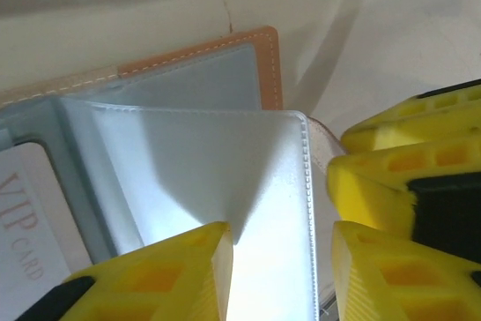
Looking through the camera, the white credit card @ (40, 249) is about 88 millimetres away.
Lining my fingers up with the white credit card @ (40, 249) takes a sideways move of 62 millimetres left.
